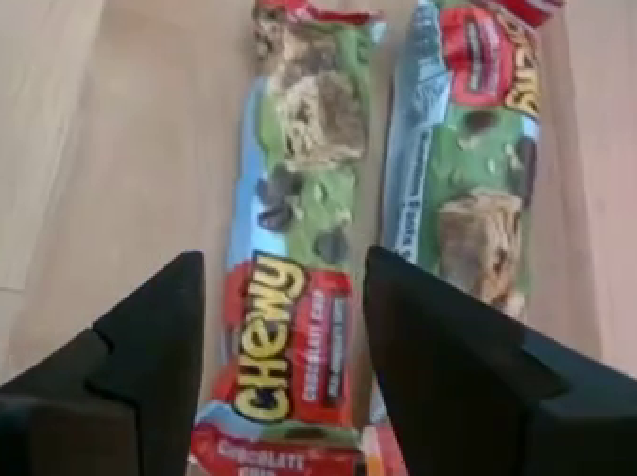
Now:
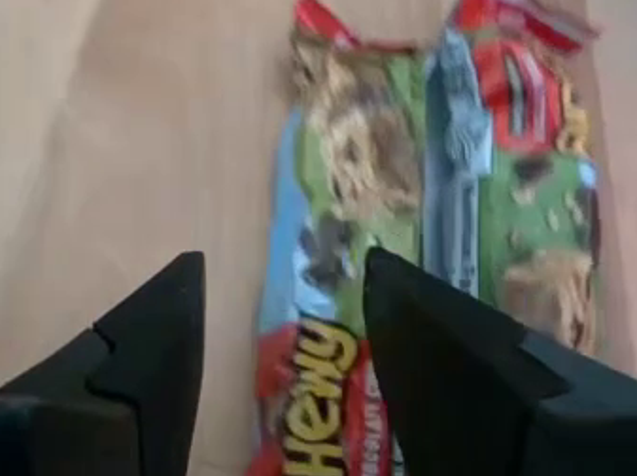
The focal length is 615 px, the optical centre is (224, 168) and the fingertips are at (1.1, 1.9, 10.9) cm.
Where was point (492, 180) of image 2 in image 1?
[443, 130]
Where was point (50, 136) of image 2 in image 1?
[78, 93]
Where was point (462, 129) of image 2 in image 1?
[427, 84]
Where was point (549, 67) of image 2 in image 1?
[508, 31]
